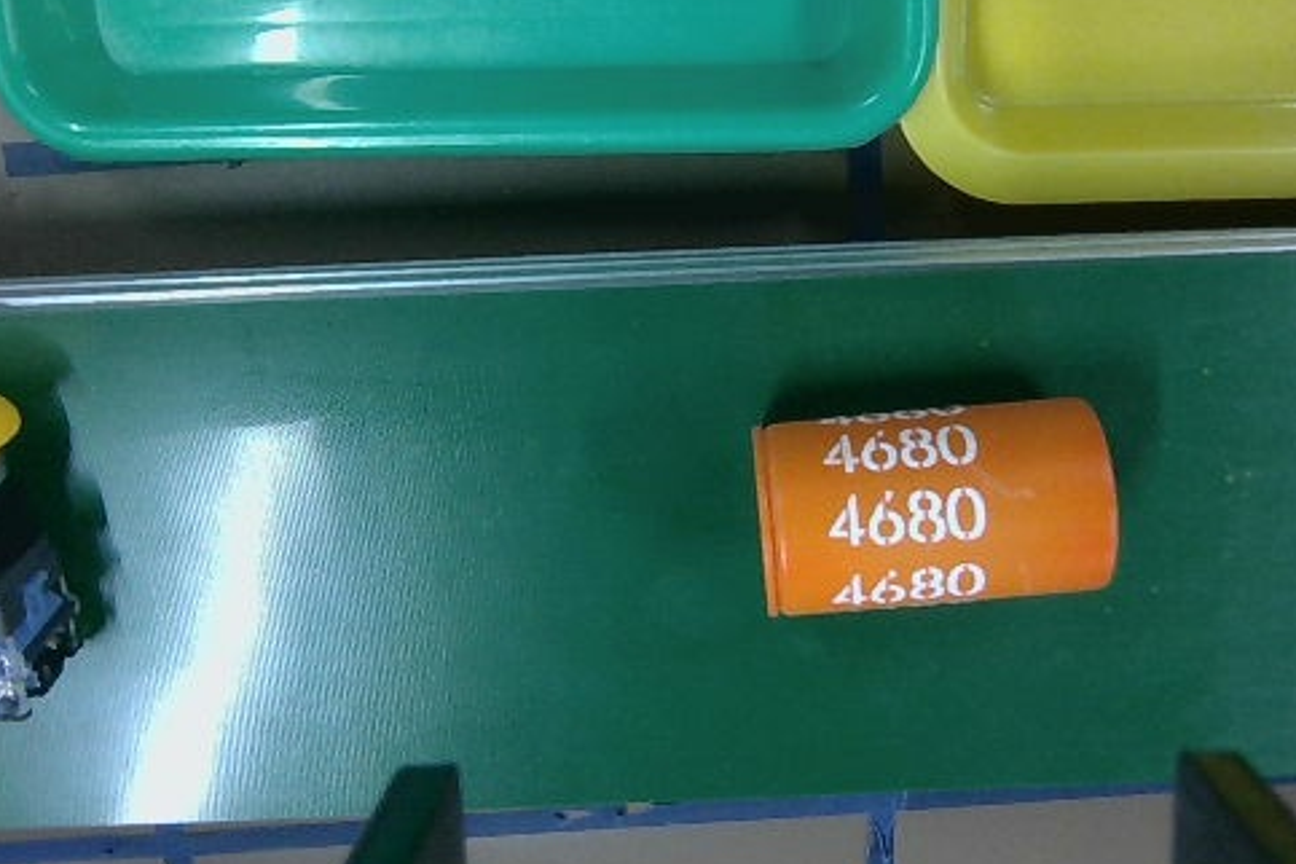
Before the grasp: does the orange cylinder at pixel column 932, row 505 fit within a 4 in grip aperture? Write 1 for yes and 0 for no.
1
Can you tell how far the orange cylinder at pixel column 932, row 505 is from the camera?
0.286 m
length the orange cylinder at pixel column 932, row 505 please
0.082 m
